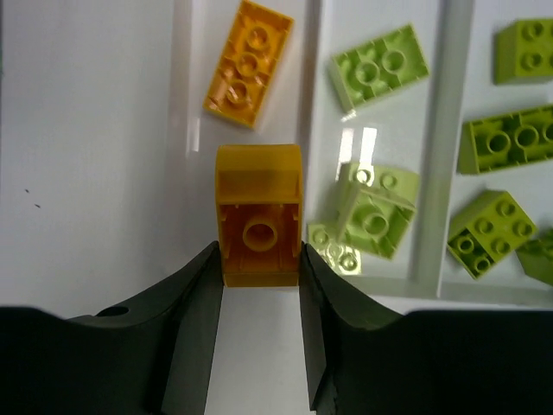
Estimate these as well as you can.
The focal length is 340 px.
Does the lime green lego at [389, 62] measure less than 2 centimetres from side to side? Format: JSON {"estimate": false}
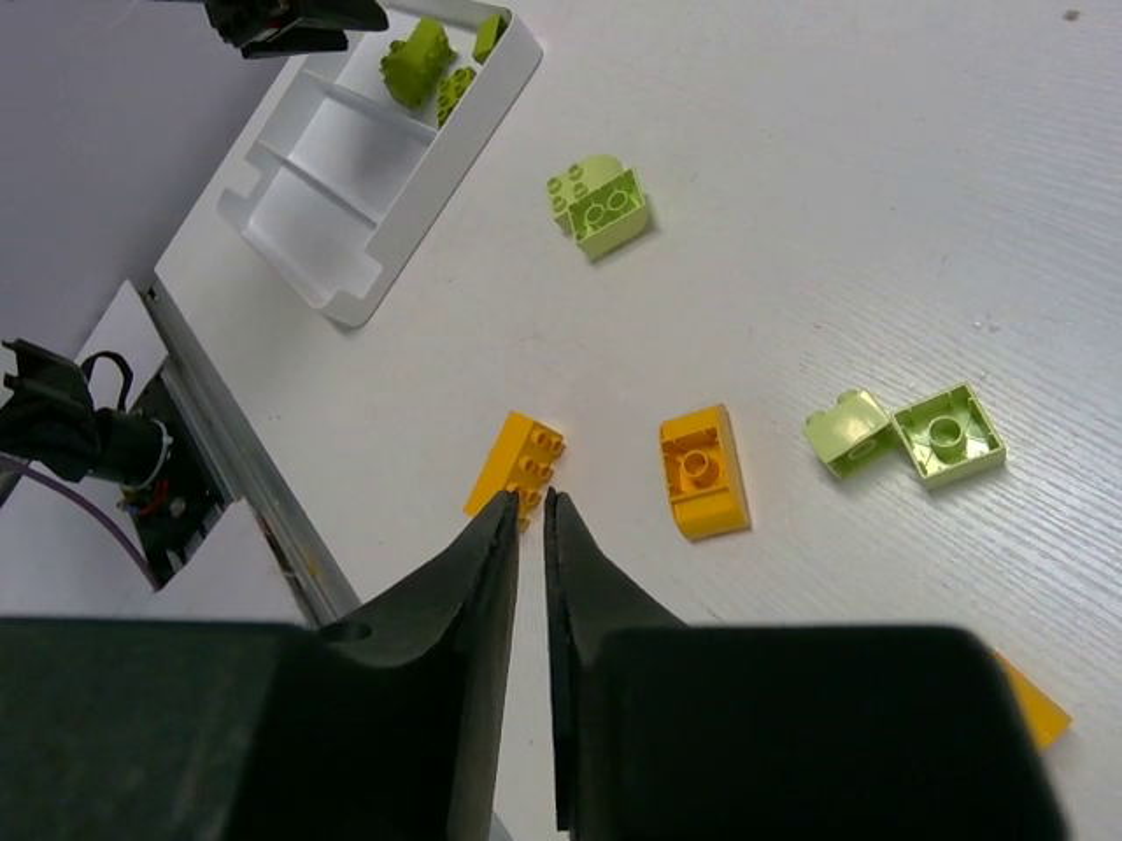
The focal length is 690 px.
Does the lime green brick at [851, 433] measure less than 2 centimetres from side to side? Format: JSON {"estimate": false}
